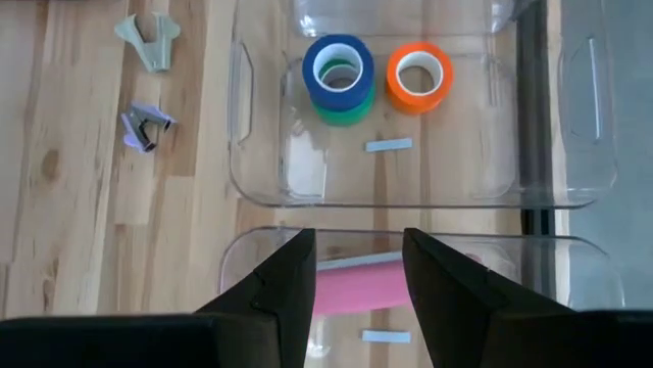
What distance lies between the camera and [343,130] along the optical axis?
33.0cm

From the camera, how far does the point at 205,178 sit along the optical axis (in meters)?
0.331

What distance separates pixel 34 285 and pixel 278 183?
10.32 inches

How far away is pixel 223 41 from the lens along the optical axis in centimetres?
34.5

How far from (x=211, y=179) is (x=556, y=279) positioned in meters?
0.329

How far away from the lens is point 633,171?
0.314 m

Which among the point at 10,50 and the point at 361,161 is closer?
the point at 361,161

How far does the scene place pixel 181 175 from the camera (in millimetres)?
332

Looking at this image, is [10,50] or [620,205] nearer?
[620,205]

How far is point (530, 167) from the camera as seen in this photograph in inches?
12.13

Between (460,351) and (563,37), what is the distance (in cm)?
34.8

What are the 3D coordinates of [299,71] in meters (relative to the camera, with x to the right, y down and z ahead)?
(-0.034, -0.116, 0.340)

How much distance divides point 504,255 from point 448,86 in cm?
16.5

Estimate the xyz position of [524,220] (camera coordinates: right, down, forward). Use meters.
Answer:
(0.180, 0.033, 0.308)

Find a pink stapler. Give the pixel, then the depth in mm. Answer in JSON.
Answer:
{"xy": [351, 288], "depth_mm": 245}

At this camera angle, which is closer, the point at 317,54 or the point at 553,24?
the point at 317,54

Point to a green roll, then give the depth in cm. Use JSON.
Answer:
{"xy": [347, 119], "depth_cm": 31.4}

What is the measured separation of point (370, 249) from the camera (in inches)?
12.49

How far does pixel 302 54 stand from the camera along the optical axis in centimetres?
34.1
